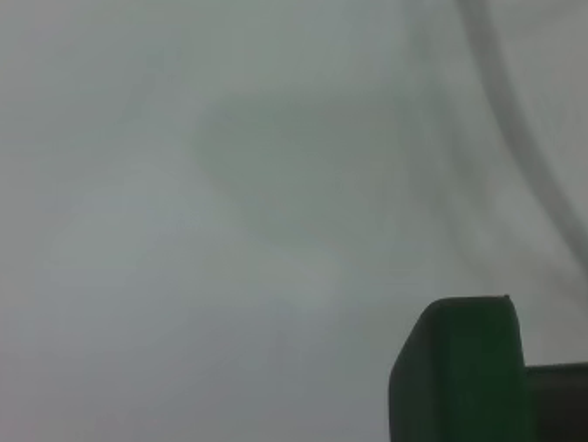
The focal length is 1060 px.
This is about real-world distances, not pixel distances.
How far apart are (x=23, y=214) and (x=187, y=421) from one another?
0.331 ft

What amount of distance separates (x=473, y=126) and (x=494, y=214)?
3.3 centimetres

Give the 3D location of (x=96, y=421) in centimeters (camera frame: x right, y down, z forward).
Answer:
(-6.2, 6.3, 33.7)

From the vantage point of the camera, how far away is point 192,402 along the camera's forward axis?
0.334m

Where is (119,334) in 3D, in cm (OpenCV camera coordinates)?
(-5.7, 3.7, 34.8)

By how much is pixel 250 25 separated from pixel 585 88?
0.398 feet

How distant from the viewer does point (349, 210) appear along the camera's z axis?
0.351 m

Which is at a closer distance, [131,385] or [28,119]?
[131,385]

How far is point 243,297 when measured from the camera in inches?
13.57

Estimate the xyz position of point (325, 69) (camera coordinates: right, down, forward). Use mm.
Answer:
(11, -54, 376)

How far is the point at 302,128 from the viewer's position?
0.368 metres

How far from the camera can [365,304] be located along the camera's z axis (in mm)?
336

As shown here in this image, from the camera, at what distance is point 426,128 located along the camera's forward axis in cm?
35.8

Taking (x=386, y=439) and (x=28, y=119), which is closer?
(x=386, y=439)

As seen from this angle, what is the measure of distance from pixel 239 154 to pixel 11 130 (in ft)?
0.298

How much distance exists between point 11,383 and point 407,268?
0.135 m

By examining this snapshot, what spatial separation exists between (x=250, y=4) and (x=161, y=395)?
0.150m

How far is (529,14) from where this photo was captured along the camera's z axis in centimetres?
36.9

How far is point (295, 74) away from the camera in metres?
0.378

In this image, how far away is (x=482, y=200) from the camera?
0.343 meters
